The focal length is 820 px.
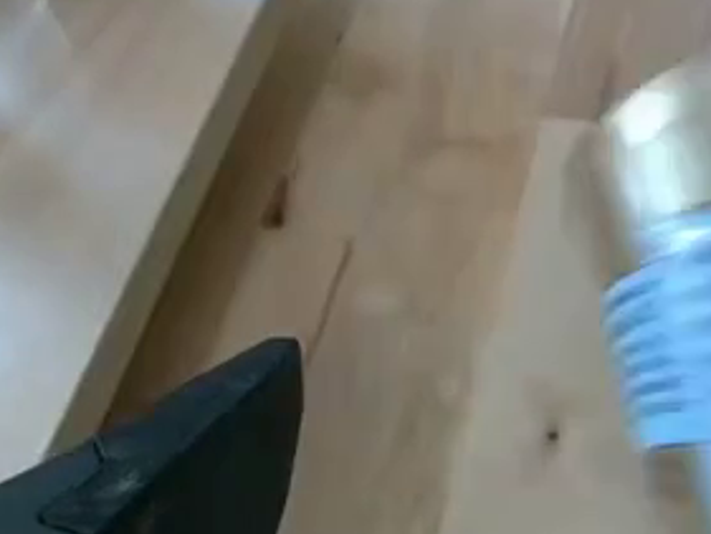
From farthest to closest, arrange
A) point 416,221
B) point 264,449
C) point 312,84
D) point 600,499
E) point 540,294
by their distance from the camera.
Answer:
point 312,84 > point 416,221 > point 540,294 > point 600,499 > point 264,449

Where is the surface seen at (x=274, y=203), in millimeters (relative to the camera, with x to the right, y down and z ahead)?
(-23, -19, 246)

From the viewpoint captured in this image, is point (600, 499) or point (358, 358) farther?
point (358, 358)

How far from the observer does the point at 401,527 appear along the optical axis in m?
0.193

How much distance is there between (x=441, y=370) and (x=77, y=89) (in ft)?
0.401

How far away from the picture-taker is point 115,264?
19.5 centimetres

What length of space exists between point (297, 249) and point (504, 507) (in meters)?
0.093

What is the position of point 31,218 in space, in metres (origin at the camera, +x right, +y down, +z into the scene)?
(-0.078, -0.012, 0.208)

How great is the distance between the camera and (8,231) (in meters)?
0.209

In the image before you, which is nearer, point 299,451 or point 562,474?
point 562,474

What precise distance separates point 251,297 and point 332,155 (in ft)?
0.162

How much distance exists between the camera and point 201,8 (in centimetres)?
22.7

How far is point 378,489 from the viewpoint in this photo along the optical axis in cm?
19.9

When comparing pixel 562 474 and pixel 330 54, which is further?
pixel 330 54

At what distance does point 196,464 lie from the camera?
0.076 metres

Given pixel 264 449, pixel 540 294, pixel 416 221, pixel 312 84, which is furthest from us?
pixel 312 84

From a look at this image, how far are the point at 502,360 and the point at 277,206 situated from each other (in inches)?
3.30

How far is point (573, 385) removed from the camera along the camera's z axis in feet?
0.638

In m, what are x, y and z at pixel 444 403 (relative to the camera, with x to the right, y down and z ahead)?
(0.022, 0.033, 0.203)

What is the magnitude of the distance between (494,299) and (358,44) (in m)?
0.105

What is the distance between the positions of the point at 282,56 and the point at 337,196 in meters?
0.062

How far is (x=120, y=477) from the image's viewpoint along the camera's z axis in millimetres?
70

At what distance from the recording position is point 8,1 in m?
0.253
